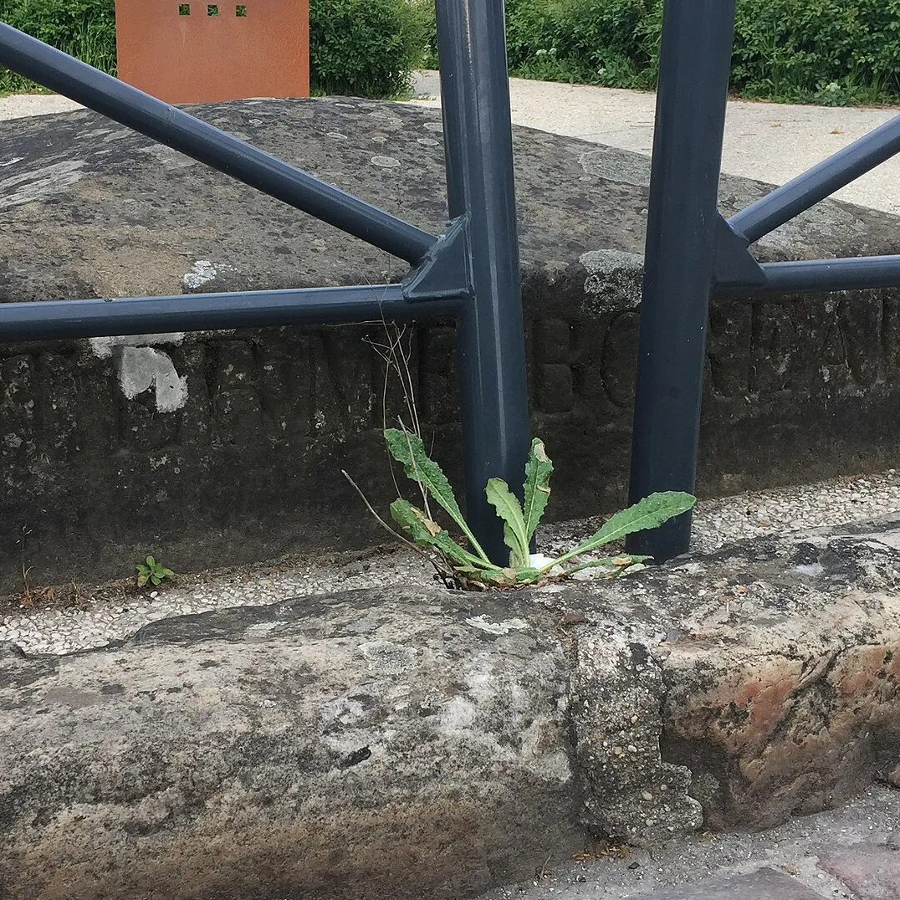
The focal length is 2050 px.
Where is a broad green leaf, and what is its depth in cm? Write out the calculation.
Pixel: (636, 520)
Edge pixels: (559, 558), (692, 495)
Size in the image = √((692 - 559)² + (558 - 495)²) = 147 px
Actual size ≈ 9.6 cm
Distance = focal length · actual size / size in the image = 2050 · 9.6 / 147 = 133.9 cm
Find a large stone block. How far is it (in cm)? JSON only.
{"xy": [278, 391], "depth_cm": 152.5}
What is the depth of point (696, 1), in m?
1.341
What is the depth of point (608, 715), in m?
1.151
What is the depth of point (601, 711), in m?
1.150
